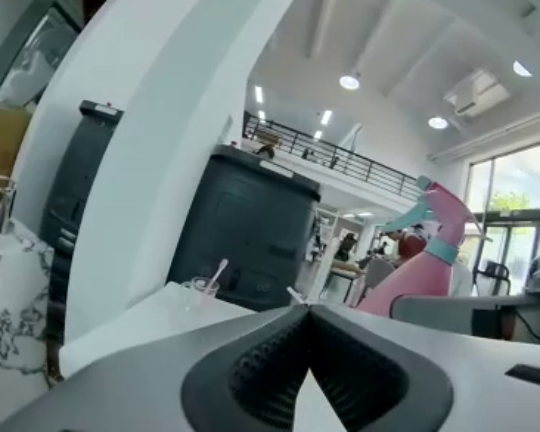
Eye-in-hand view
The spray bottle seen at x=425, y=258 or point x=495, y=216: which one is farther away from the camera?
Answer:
Point x=495, y=216
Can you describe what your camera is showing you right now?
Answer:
My gripper is over a white surface holding a pink spray bottle, a clear cup and a large dark plastic bin, in a bright, high-ceilinged room with a railed upper level.
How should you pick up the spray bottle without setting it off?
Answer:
Grip its body, avoiding the trigger.
